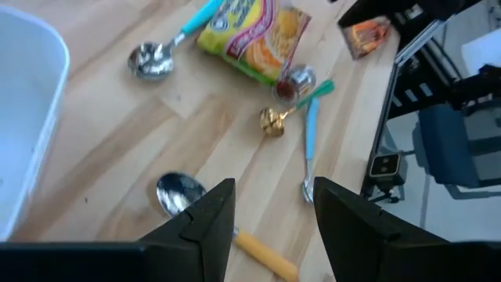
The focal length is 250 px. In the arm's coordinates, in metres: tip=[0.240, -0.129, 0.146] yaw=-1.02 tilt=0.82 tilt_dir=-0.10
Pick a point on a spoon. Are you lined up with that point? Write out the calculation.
Spoon: at (180, 190)
Where the gripper would land, going straight down: (176, 201)
Error right in the image: about 0.002 m
Error up in the image: about 0.009 m
Image right, in the arm's axes = (cos(yaw), sin(yaw)) = (cos(-1.02), sin(-1.02)) = (0.523, -0.852)
Image up, in the arm's axes = (-sin(yaw), cos(yaw)) = (0.852, 0.523)
Move = error right * image right + error up * image up = 0.002 * (0.523, -0.852) + 0.009 * (0.852, 0.523) = (0.009, 0.003) m
New position = tip + move = (0.240, -0.129) + (0.009, 0.003) = (0.249, -0.126) m
Distance to move = sqrt(0.009^2 + 0.003^2) = 0.009 m
Lined up (within 0.02 m)? 0.009 < 0.02, so yes
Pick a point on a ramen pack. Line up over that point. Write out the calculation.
Ramen pack: at (251, 34)
Where the gripper would land, going straight down: (176, 201)
Error right in the image: about 0.064 m
Error up in the image: about 0.187 m
Image right, in the arm's axes = (cos(yaw), sin(yaw)) = (cos(-1.02), sin(-1.02)) = (0.523, -0.852)
Image up, in the arm's axes = (-sin(yaw), cos(yaw)) = (0.852, 0.523)
Move = error right * image right + error up * image up = 0.064 * (0.523, -0.852) + 0.187 * (0.852, 0.523) = (0.193, 0.043) m
New position = tip + move = (0.240, -0.129) + (0.193, 0.043) = (0.433, -0.086) m
Distance to move = sqrt(0.193^2 + 0.043^2) = 0.198 m
Lined up to begin with (within 0.02 m)? 0.198 >= 0.02, so no
